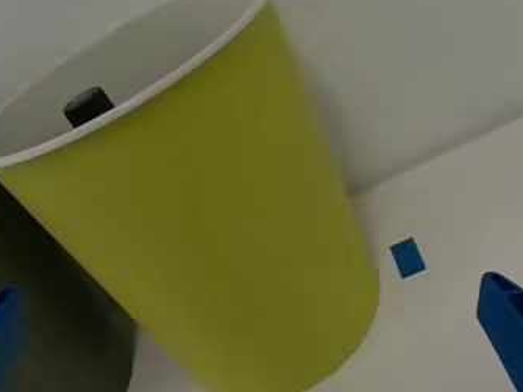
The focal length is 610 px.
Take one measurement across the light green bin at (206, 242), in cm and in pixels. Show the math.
True span ≈ 28.4 cm
Edge pixels: (98, 41), (316, 383)
Apparent span = √((316 − 98)² + (383 − 41)²) = 406 px
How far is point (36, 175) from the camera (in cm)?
30.1
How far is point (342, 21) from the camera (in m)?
0.482
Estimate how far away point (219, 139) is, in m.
0.308
